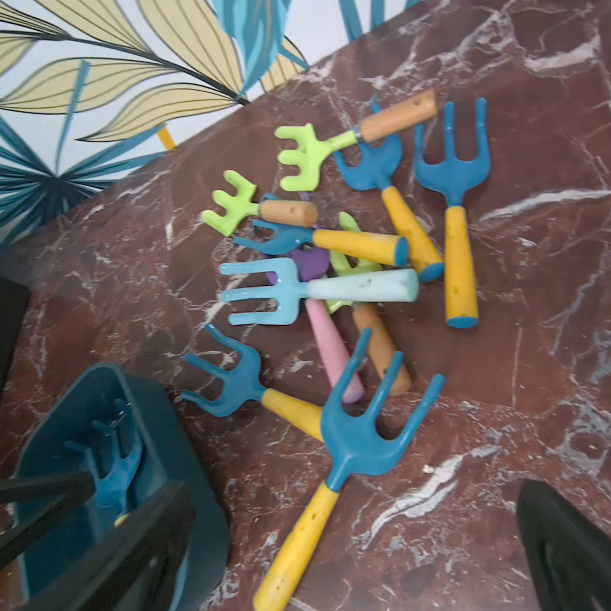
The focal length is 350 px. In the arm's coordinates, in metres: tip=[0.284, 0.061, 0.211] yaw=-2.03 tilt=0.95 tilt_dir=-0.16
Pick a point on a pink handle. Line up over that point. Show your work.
Pink handle: pixel (332, 346)
Where the gripper would land: (452, 482)
Error right in the picture ≈ -0.091 m
Error up in the picture ≈ 0.102 m
Picture right, in the arm's axes = (cos(yaw), sin(yaw)) = (cos(-2.03), sin(-2.03)) = (-0.443, -0.896)
Picture up, in the arm's axes = (-sin(yaw), cos(yaw)) = (0.896, -0.443)
Move = error right × picture right + error up × picture up = -0.091 × (-0.443, -0.896) + 0.102 × (0.896, -0.443) = (0.132, 0.036) m
New position = tip + move = (0.284, 0.061) + (0.132, 0.036) = (0.416, 0.097) m
Length of the move = √(0.132² + 0.036²) = 0.137 m
Already lined up (within 0.02 m)? 0.137 ≥ 0.02, so no
